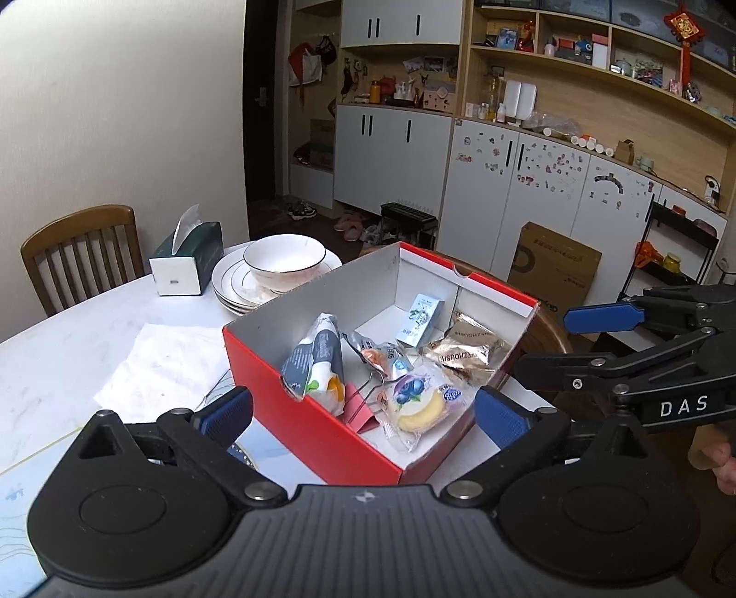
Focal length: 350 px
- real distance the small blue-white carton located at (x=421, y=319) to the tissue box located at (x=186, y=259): 36 cm
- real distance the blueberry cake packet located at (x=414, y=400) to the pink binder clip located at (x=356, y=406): 6 cm
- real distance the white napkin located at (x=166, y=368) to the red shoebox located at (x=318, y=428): 26 cm
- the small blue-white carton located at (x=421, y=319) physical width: 4 cm
